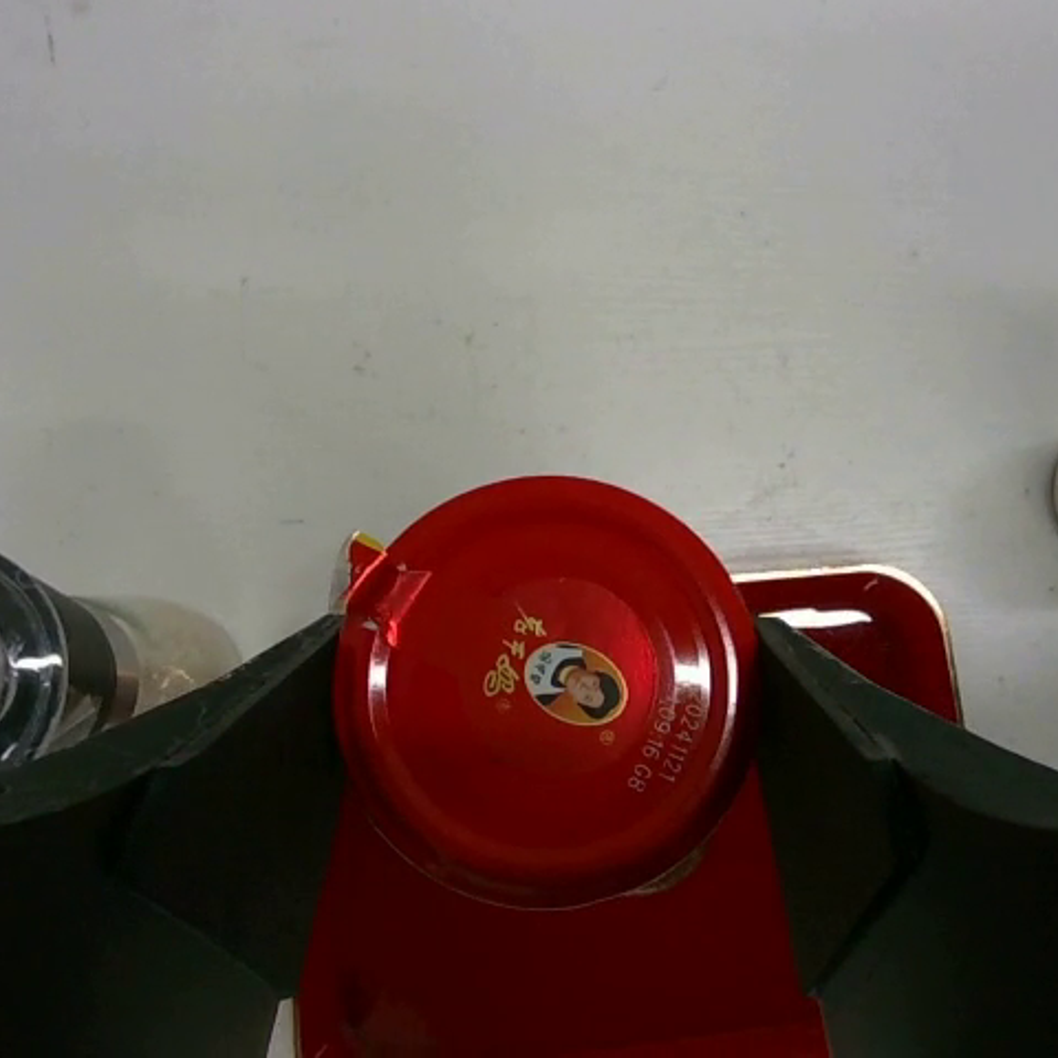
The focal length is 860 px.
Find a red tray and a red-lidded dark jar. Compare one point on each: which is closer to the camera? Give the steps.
Red tray: at (679, 970), depth ≈ 30.2 cm
Red-lidded dark jar: at (547, 717), depth ≈ 12.7 cm
Depths: 12.7 < 30.2
Closer to the camera: red-lidded dark jar
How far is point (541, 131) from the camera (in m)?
0.364
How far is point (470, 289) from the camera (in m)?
0.347
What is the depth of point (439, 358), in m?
0.341
